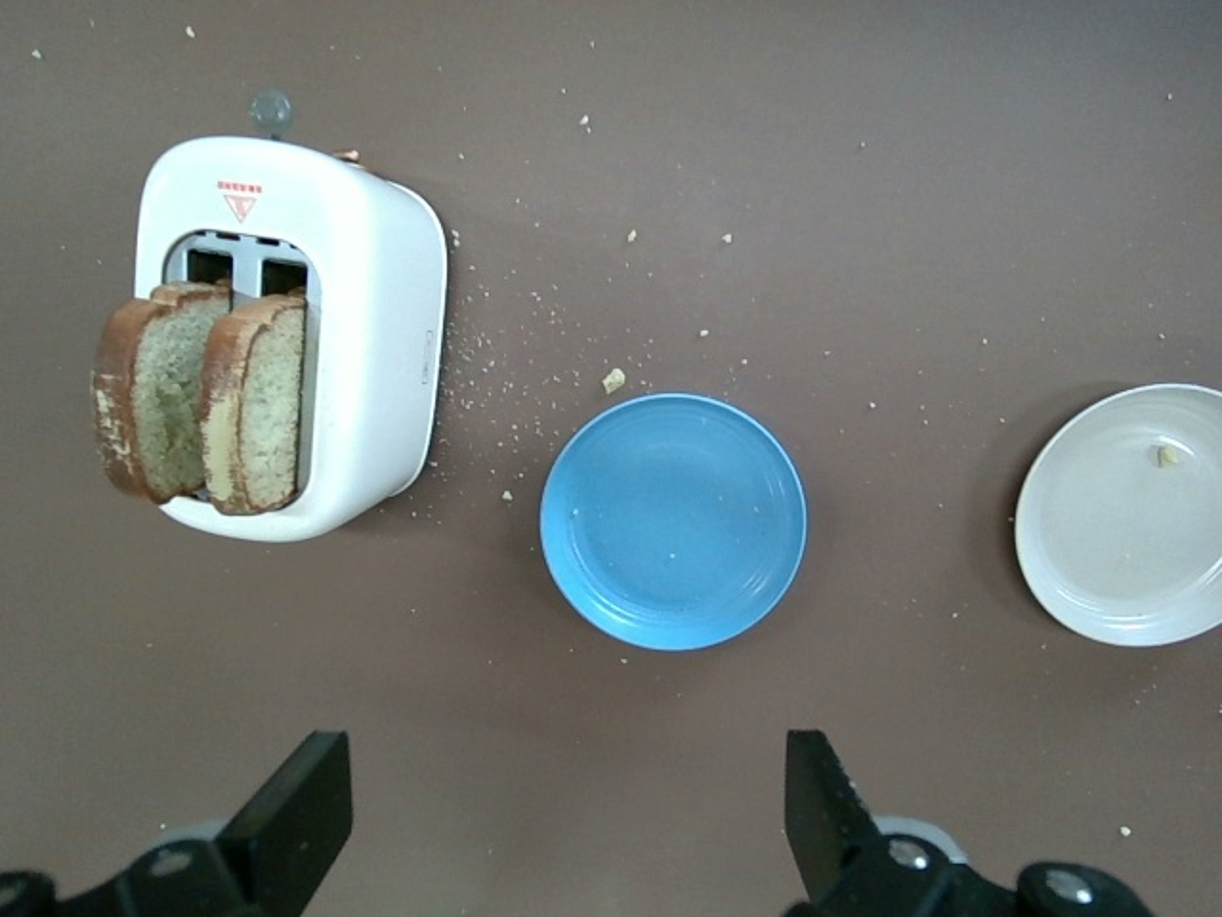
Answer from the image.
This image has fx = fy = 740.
If the robot grabbed at the view's centre and missed the white toaster, on which side of the white toaster did that attempt land, right or left?
Answer: right
If an object at the centre and the white toaster were listed from left to right, would the white toaster be listed after or before the centre object?
Answer: before
